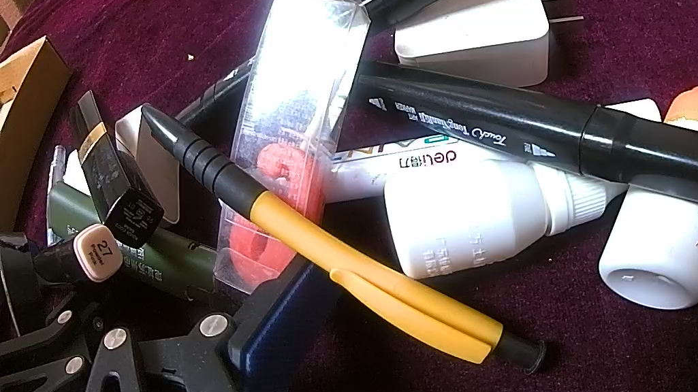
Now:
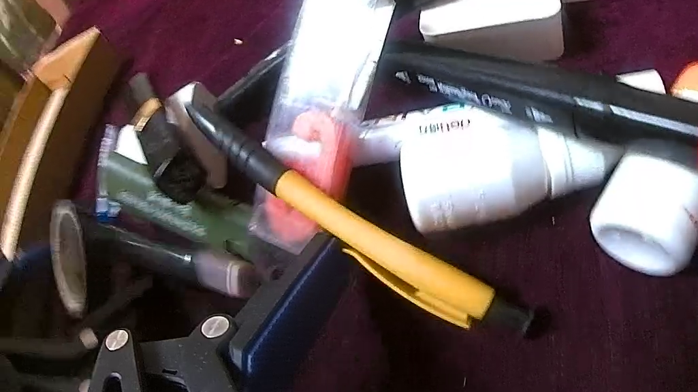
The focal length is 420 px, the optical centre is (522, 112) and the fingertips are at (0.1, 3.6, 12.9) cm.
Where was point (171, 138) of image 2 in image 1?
[120, 172]
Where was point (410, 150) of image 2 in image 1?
[394, 186]
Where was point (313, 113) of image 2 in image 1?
[280, 146]
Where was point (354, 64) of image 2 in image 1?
[326, 87]
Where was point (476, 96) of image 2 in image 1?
[464, 128]
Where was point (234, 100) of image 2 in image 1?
[190, 122]
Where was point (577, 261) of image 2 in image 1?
[580, 298]
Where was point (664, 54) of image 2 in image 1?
[652, 78]
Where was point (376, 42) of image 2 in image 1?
[350, 63]
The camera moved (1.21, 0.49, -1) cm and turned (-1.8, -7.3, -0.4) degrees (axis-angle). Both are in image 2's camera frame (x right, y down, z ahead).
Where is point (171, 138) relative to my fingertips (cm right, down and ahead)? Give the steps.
Match in image 1: (120, 172)
Lens distortion: too large to triangulate
Depth ≈ 10.1 cm
Right of the camera ≈ -11.4 cm
Down from the camera ≈ 0.8 cm
Offset = (right, down, depth) - fingertips = (-11.4, 0.8, 10.1) - (0.1, 3.6, 12.9) = (-11.5, -2.8, -2.8) cm
Between the fingers? no
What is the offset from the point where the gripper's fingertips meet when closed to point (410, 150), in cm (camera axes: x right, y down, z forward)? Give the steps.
Match in image 1: (394, 186)
Lens distortion: small
With the camera's turn undone = (394, 186) rotated by (1.8, 7.3, 0.4) degrees = (451, 170)
Shift in x = 451 - 410 = 41 px
Pixels from centre = 451 - 522 = -71 px
Depth = (focal length * move right - pixels from centre * move ahead) / shift = (420 * 1.21 - (-71) * (-1)) / 41 = (508.2 - 71) / 41 = 437.2 / 41 = 10.7 cm
Right of the camera = (x - centre x) * depth / focal length = (410 - 522) * 10.7 / 420 = -2.9 cm
Down from the camera = (y - centre y) * depth / focal length = (150 - 112) * 10.7 / 420 = 1.0 cm
Offset = (right, down, depth) - fingertips = (-2.9, 1.0, 10.7) - (0.1, 3.6, 12.9) = (-3.0, -2.6, -2.2) cm
Between the fingers? no
